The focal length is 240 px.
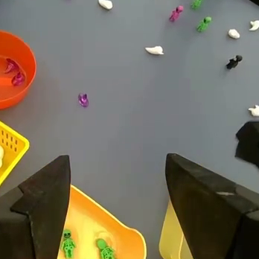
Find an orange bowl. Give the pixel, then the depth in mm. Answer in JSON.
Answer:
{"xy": [24, 58], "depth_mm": 347}

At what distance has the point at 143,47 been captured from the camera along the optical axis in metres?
0.473

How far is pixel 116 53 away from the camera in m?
0.445

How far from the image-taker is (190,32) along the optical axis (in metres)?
0.536

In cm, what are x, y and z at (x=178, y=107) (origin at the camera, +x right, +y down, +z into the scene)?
(8.7, -4.0, 45.3)

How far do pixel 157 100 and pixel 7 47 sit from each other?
10.32 inches

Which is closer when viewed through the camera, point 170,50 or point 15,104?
point 15,104

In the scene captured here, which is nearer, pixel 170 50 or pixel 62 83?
pixel 62 83

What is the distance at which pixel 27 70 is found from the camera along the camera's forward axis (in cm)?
35.4

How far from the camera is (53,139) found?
1.141ft

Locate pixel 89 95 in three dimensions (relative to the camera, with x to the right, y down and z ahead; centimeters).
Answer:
(-6.6, -5.6, 39.5)

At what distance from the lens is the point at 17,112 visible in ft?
1.118

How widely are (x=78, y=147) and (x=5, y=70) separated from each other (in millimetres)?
165

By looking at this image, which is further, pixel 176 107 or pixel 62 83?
pixel 176 107

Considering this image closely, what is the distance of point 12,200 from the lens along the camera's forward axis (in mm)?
62

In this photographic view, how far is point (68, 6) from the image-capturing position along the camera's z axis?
44.5 cm

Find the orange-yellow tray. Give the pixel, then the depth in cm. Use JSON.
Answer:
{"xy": [110, 225], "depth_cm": 32.1}

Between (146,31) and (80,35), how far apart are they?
141 millimetres

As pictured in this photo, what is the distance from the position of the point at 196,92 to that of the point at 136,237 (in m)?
0.297
